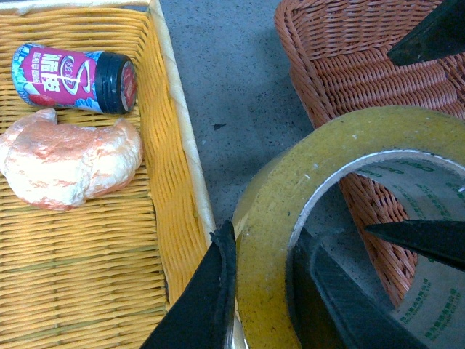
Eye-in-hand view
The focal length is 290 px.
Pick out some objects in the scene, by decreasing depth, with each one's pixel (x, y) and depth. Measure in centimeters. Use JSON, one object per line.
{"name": "brown wicker basket", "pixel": [336, 51], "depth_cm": 31.1}
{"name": "yellow wicker basket", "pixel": [95, 274], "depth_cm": 21.0}
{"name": "raw chicken piece", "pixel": [46, 163], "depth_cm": 18.3}

